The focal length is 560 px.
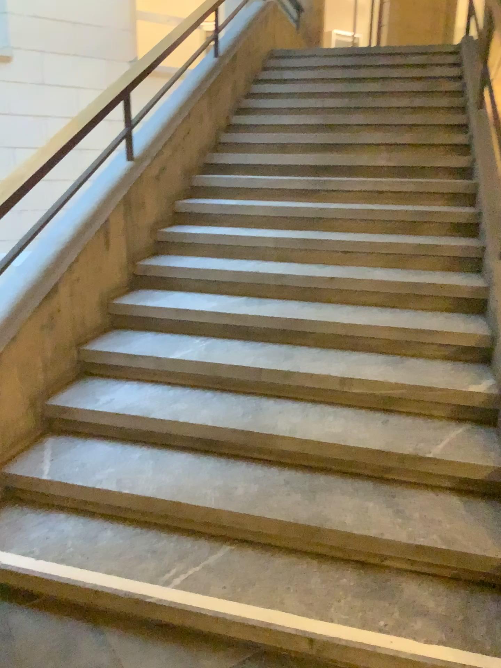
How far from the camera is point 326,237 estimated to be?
340 centimetres

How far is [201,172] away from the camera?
4090mm

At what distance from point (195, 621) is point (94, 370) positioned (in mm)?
1370

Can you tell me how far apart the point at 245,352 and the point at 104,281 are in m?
0.88

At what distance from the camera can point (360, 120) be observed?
4566mm

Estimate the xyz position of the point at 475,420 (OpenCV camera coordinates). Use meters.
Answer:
(0.94, 0.39, 2.31)

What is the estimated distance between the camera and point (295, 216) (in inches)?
141

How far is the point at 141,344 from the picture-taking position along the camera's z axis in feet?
9.13

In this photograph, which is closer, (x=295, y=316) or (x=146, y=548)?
(x=146, y=548)

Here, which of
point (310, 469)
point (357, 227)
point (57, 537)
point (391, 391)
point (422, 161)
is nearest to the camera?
point (57, 537)

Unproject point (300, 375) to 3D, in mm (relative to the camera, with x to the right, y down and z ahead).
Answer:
(229, 222, 2520)

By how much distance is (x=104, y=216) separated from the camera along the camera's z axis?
294 centimetres

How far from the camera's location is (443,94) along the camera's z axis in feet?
15.0

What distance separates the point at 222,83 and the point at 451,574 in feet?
13.1

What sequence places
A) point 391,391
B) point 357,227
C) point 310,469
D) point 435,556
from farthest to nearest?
point 357,227 → point 391,391 → point 310,469 → point 435,556

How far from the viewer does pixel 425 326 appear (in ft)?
8.89

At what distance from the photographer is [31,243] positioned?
8.57 feet

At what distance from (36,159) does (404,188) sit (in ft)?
7.83

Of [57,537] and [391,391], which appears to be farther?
[391,391]

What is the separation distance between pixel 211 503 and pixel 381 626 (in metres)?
0.69

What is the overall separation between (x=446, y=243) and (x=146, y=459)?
81.9 inches

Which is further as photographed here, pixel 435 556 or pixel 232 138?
pixel 232 138

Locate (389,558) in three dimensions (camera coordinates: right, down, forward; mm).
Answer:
(483, 804, 1932)
